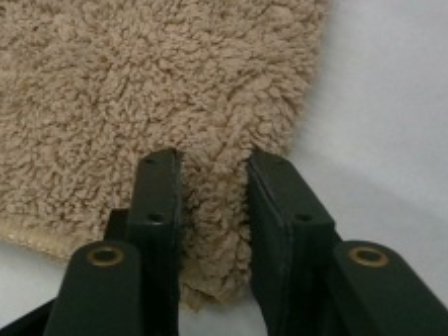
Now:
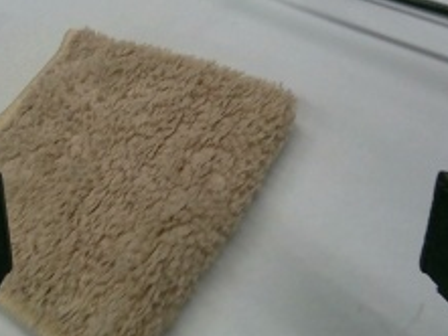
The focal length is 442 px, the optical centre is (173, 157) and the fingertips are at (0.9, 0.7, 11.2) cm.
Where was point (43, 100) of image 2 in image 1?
out of view
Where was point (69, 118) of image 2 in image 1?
out of view
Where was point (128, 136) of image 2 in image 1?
out of view
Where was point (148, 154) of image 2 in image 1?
[170, 9]
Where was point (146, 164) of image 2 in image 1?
[171, 22]
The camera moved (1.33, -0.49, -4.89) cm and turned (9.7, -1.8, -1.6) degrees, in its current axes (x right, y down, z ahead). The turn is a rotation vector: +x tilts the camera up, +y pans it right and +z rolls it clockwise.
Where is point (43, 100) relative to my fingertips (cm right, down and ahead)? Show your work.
In image 1: out of view, so can't triangulate
Estimated depth ≈ 20.9 cm
Right of the camera = (x - centre x) * depth / focal length = (43 - 173) * 20.9 / 442 = -6.1 cm
Down from the camera = (y - centre y) * depth / focal length = (100 - 157) * 20.9 / 442 = -2.7 cm
From the fingertips = (right, down, depth) - fingertips = (-6.1, -2.7, 20.9) - (0.9, 0.7, 11.2) = (-7.0, -3.4, 9.7) cm
Between the fingers? no
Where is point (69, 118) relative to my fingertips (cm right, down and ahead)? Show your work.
In image 1: out of view, so can't triangulate
Estimated depth ≈ 19.7 cm
Right of the camera = (x - centre x) * depth / focal length = (69 - 173) * 19.7 / 442 = -4.6 cm
Down from the camera = (y - centre y) * depth / focal length = (118 - 157) * 19.7 / 442 = -1.7 cm
From the fingertips = (right, down, depth) - fingertips = (-4.6, -1.7, 19.7) - (0.9, 0.7, 11.2) = (-5.5, -2.4, 8.5) cm
Between the fingers? no
